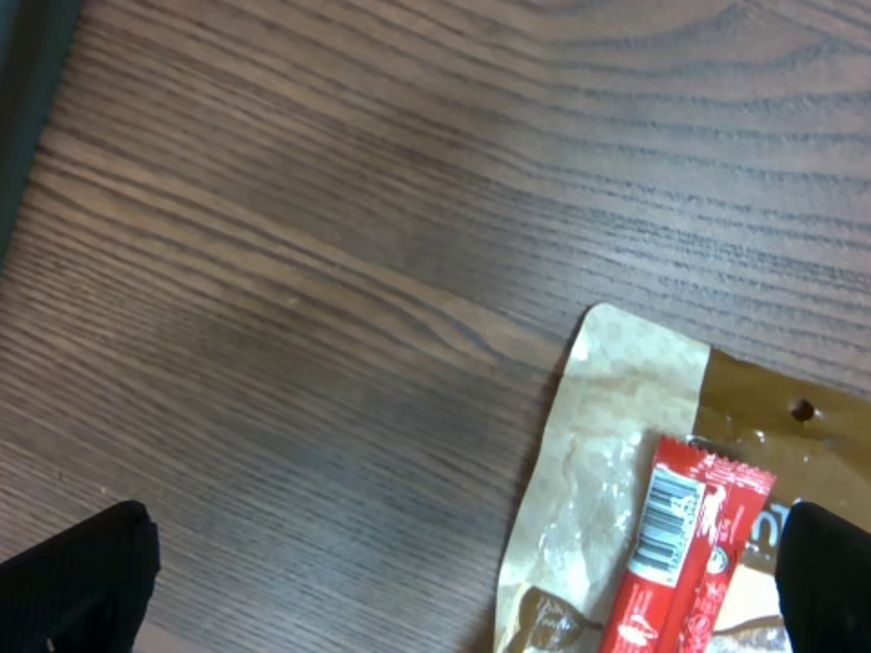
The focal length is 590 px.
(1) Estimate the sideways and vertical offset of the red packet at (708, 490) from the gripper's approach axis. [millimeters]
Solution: Right: 73 millimeters and down: 46 millimeters
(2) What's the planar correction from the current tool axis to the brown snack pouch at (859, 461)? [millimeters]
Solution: Right: 130 millimeters and down: 50 millimeters
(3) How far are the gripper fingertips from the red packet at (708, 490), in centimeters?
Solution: 10.7 centimeters
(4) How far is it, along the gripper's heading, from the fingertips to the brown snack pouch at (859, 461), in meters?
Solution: 0.081 meters
